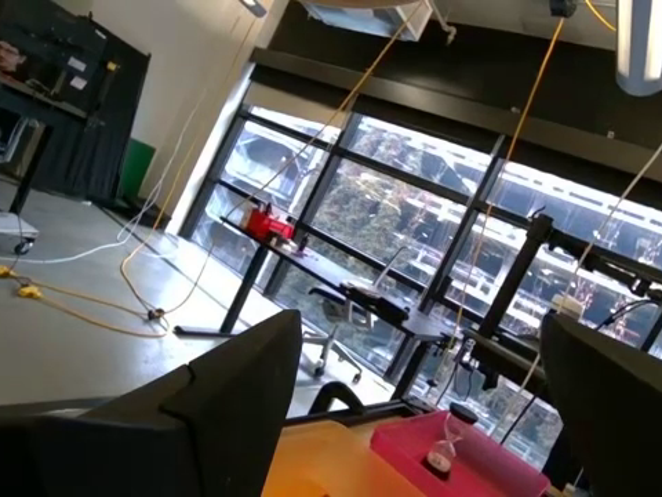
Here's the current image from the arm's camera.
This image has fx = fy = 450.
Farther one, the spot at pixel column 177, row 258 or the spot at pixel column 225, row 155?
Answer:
The spot at pixel column 225, row 155, it's more distant.
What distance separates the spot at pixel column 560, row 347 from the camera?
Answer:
Around 9 cm.
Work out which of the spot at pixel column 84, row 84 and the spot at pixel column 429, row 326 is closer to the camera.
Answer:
That would be the spot at pixel column 429, row 326.
